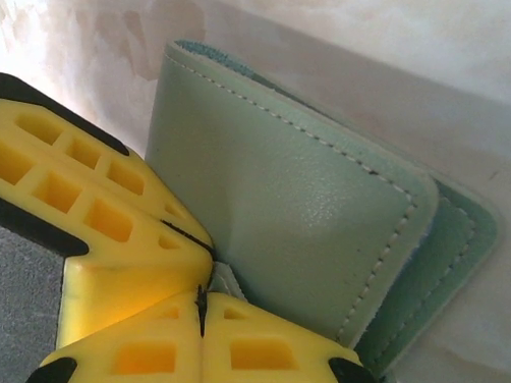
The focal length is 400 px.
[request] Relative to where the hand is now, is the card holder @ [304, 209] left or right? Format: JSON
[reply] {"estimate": "right"}
